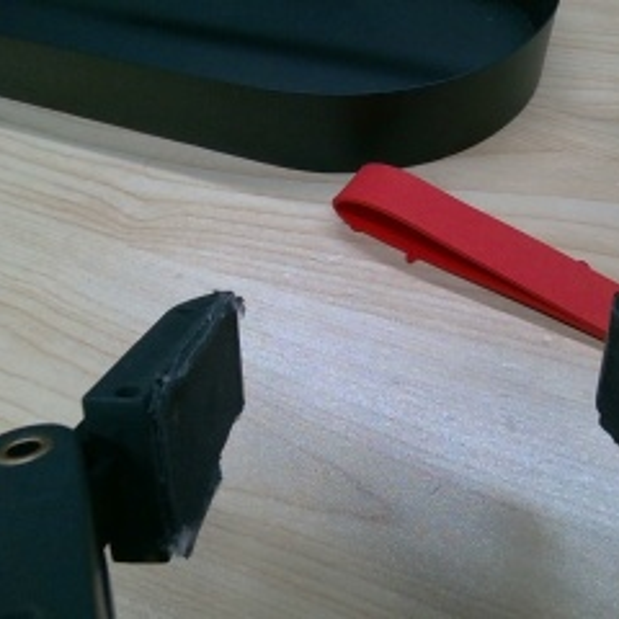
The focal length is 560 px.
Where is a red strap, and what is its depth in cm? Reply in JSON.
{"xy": [393, 207], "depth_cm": 15.9}
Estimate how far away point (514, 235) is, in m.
0.155
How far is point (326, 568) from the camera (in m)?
0.116
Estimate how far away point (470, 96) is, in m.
0.174
